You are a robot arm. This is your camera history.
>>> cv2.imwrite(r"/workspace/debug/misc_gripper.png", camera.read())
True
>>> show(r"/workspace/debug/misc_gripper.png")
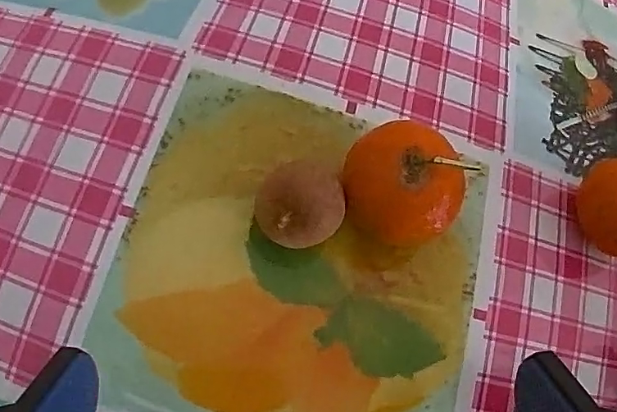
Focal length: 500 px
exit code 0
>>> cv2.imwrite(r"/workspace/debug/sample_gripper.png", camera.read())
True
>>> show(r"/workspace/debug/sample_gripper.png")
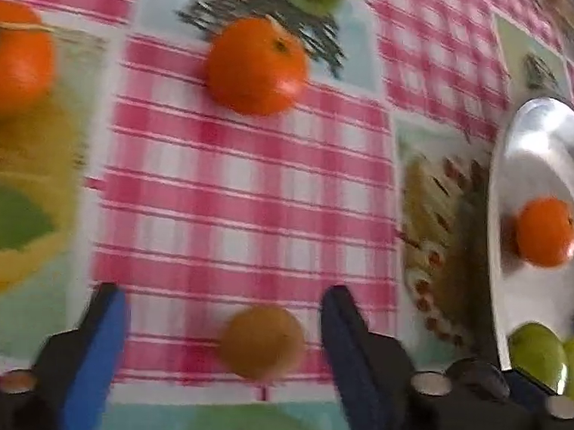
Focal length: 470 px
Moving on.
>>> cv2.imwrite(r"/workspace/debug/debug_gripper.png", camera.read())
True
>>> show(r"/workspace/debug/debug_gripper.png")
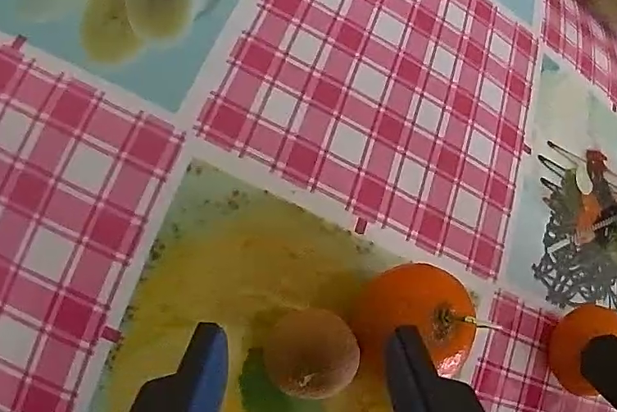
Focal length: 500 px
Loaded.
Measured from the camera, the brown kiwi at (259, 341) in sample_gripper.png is 13.2 cm away.
